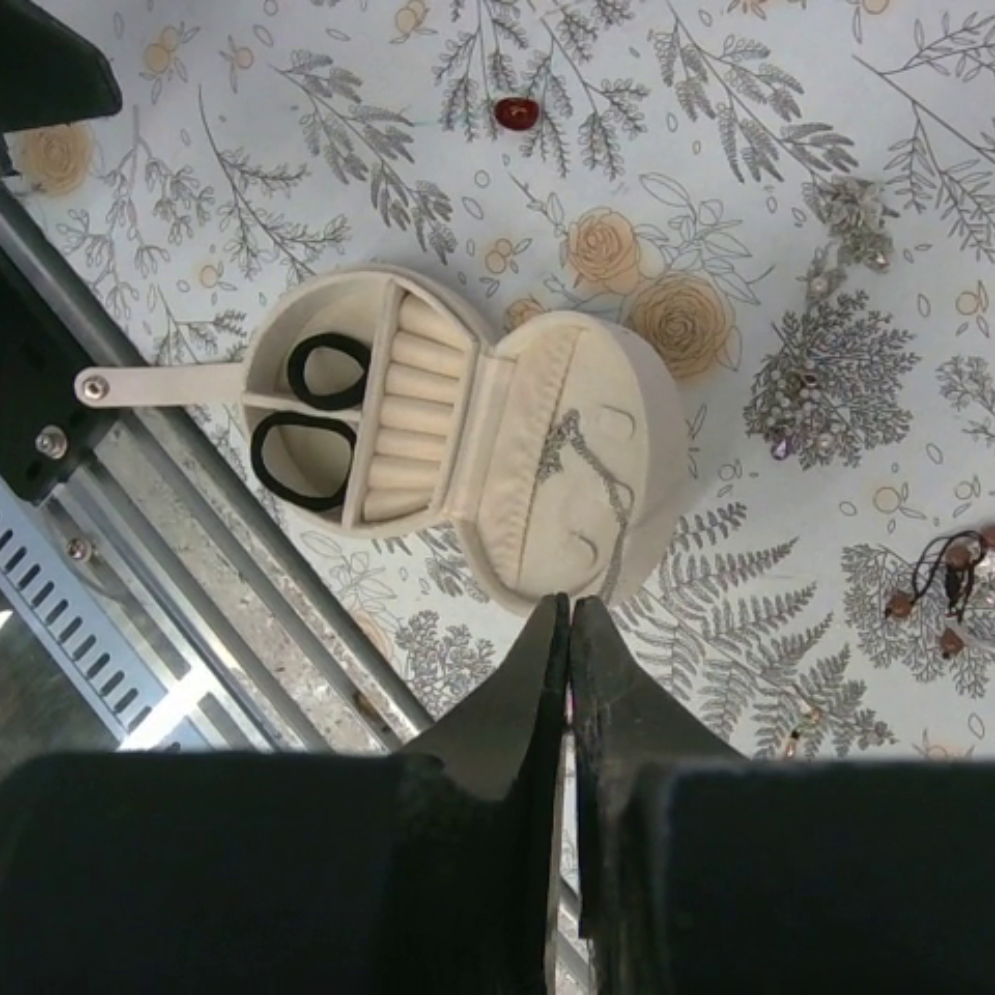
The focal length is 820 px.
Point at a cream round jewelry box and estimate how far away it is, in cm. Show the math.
Location: (539, 436)
Opposite edges: (342, 531), (446, 291)
Span in the image = sqrt((446 - 342)^2 + (531 - 291)^2) = 262 px
Real span ≈ 9.5 cm
Depth = focal length * real span / span in the image = 820 * 9.5 / 262 = 29.7 cm
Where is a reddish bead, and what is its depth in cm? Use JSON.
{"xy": [517, 112], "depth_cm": 30.0}
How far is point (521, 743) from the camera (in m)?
0.08
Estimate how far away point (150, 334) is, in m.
0.36
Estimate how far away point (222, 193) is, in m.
0.34
